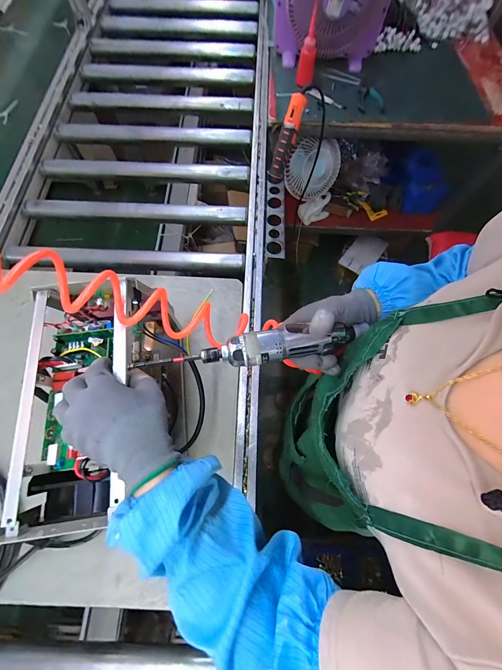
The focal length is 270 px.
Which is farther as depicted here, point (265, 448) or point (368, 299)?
point (265, 448)

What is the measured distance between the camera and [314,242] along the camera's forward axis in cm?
132.9

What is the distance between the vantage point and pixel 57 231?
4.180 feet

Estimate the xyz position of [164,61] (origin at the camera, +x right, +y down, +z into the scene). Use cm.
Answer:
(-36.0, -113.3, 112.3)

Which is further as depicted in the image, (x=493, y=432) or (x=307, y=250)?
(x=307, y=250)

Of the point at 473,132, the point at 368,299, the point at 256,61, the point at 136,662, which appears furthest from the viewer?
the point at 256,61

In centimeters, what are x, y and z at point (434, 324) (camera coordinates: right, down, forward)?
(16.3, -0.9, 24.0)

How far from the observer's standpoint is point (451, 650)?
0.449 ft

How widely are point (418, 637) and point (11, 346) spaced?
0.750 m

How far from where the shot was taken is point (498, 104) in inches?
31.27

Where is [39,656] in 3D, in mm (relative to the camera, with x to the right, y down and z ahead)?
(-329, 501, 423)

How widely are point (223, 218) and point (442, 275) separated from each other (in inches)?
21.49

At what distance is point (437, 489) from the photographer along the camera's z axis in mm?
176

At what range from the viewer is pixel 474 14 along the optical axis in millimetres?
854

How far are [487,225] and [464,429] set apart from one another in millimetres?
257

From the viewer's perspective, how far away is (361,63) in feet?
2.889

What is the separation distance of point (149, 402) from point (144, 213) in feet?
2.132

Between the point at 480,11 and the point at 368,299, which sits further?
the point at 480,11

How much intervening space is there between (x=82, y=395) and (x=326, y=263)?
4.772 feet

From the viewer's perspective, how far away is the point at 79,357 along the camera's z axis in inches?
14.14

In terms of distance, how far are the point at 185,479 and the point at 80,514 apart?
0.564 feet

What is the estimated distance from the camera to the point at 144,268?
2.260 feet

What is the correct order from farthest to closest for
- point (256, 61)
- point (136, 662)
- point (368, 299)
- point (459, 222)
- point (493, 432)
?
point (459, 222) → point (256, 61) → point (136, 662) → point (368, 299) → point (493, 432)
